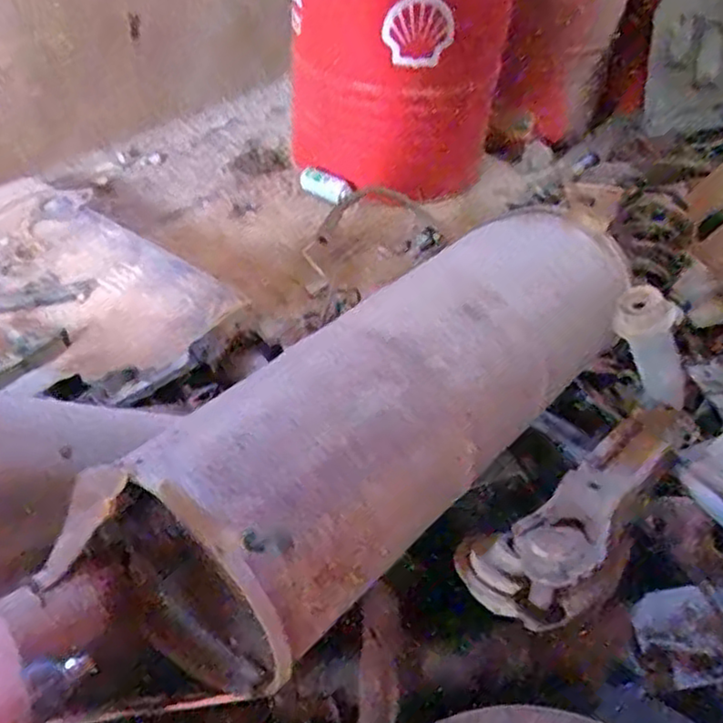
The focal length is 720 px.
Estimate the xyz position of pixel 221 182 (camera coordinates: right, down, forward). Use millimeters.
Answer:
(-389, -496, 1996)

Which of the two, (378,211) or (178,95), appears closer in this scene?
(378,211)

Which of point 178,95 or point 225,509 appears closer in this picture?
point 225,509

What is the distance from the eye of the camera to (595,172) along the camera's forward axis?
2072 millimetres

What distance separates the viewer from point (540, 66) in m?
2.140

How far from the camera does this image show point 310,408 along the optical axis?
0.475 meters

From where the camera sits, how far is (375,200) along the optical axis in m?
1.893

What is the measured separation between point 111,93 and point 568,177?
134.5 centimetres

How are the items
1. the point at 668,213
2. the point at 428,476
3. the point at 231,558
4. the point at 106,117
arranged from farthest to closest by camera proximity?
the point at 106,117 → the point at 668,213 → the point at 428,476 → the point at 231,558

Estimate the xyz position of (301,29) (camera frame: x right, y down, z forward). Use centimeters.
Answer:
(-16.1, -88.8, 194.1)

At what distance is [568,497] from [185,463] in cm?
28.4

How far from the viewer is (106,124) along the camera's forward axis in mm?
2084

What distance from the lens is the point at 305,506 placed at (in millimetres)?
423

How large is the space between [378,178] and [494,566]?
1573mm

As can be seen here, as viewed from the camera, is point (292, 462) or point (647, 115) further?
point (647, 115)

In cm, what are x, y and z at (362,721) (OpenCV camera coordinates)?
(0.1, 24.9, 48.9)

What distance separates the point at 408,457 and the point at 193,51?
205.5 cm

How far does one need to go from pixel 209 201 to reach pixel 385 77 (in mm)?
563

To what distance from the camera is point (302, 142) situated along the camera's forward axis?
7.010ft

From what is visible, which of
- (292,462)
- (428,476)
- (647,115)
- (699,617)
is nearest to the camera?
(292,462)

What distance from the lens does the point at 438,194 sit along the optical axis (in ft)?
6.443

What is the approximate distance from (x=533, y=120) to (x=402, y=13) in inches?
31.74

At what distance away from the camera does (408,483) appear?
47.4cm
